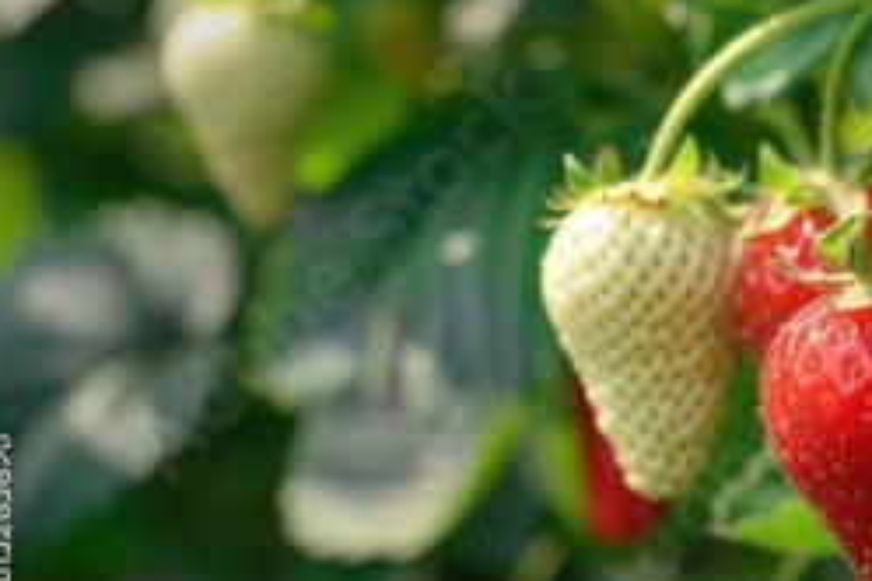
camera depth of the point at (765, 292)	0.39 meters
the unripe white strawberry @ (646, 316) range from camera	0.40 meters
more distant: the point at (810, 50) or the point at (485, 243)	the point at (485, 243)
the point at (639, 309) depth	0.39 meters
